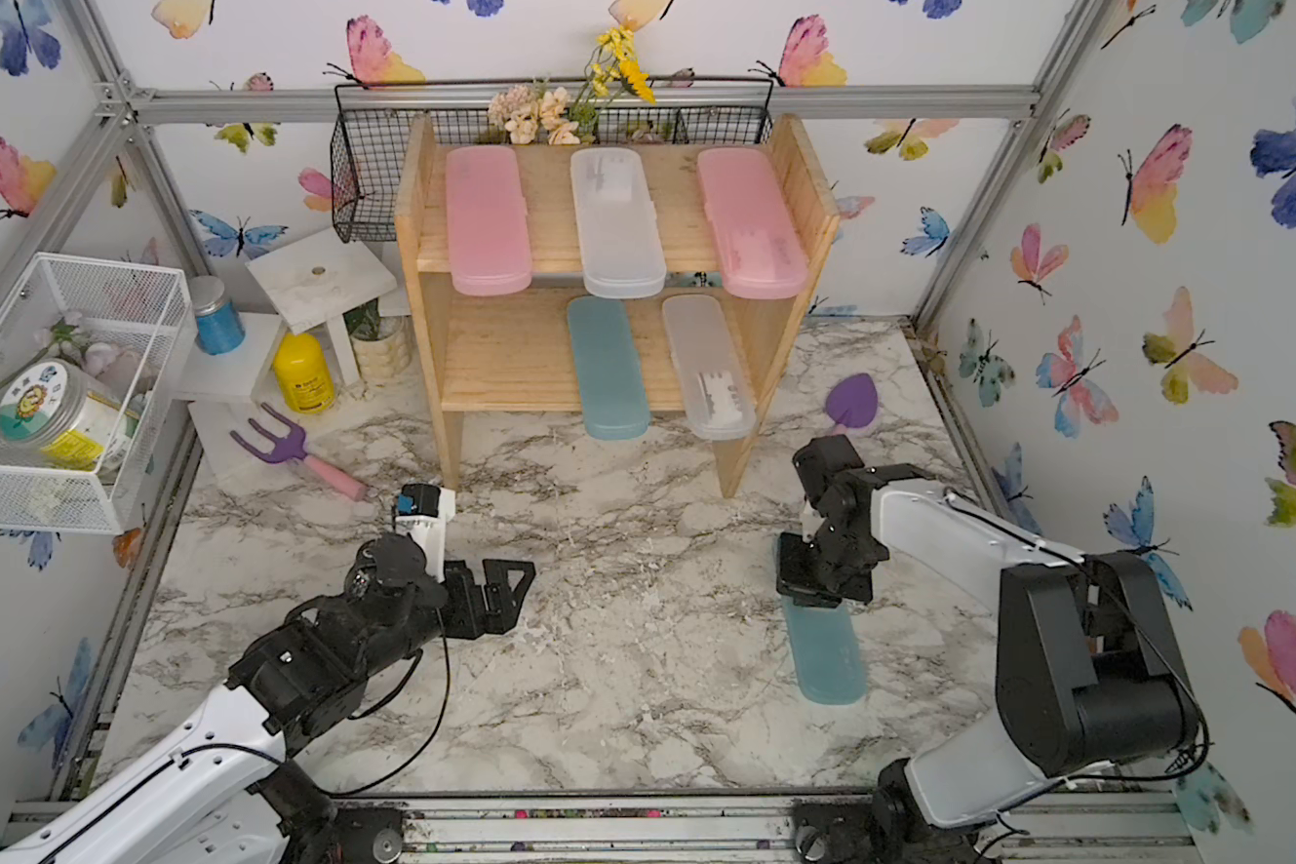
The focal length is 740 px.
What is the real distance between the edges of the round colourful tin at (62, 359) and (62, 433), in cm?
6.8
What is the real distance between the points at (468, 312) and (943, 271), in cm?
78.0
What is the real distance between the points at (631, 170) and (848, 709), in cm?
65.8
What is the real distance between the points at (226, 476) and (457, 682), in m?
0.449
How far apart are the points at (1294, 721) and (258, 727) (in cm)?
87.0
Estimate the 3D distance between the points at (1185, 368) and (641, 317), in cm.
57.2
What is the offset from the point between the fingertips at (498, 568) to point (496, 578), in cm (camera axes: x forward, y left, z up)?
-9.8, -0.4, 1.4
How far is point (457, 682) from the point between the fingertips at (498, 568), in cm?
18.6
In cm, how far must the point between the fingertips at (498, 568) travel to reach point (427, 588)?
19.1
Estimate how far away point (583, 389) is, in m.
0.863
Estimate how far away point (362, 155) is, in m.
0.992
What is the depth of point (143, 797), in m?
0.472
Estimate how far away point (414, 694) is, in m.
0.855
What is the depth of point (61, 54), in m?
0.869
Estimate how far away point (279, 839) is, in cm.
62.1
